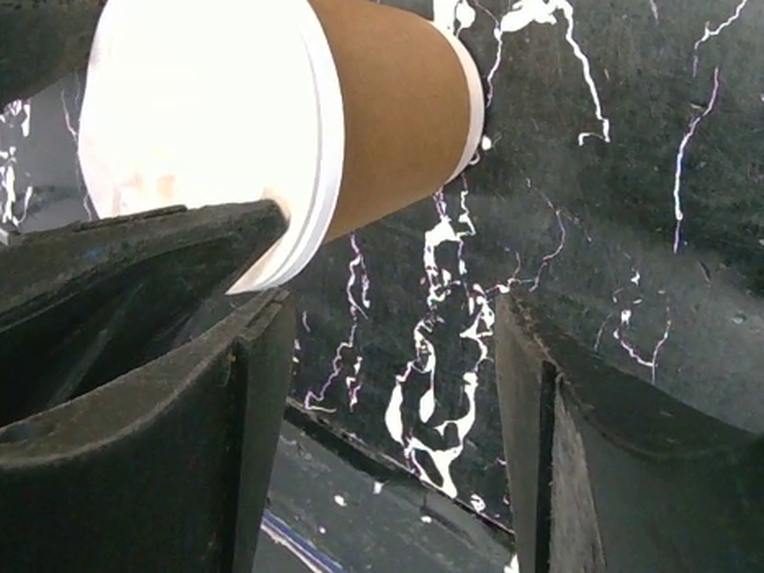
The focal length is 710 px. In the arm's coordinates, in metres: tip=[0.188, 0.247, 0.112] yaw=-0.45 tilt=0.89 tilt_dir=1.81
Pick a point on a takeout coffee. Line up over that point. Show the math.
Takeout coffee: pixel (386, 107)
Where the gripper would land: (590, 218)
Error right in the picture ≈ -0.030 m
Error up in the picture ≈ 0.038 m
Picture right, in the arm's axes = (cos(yaw), sin(yaw)) = (cos(-0.45), sin(-0.45)) = (0.900, -0.435)
Picture up, in the arm's axes = (-sin(yaw), cos(yaw)) = (0.435, 0.900)
Move = error right · picture right + error up · picture up = -0.030 · (0.900, -0.435) + 0.038 · (0.435, 0.900) = (-0.010, 0.047) m
New position = tip + move = (0.188, 0.247) + (-0.010, 0.047) = (0.178, 0.294) m
Length of the move = √((-0.010)² + 0.047²) = 0.048 m
Already lined up (within 0.02 m)? 0.048 ≥ 0.02, so no
